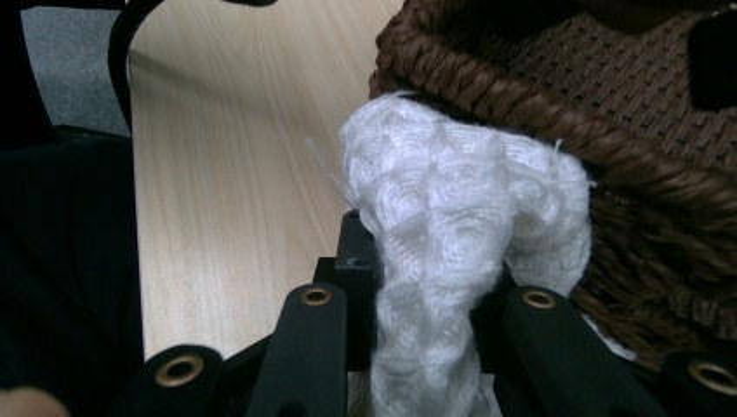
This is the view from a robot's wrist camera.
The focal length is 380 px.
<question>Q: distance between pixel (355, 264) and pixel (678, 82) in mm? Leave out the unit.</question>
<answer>328</answer>
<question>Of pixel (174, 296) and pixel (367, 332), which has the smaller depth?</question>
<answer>pixel (367, 332)</answer>
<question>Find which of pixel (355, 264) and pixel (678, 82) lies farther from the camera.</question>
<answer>pixel (678, 82)</answer>
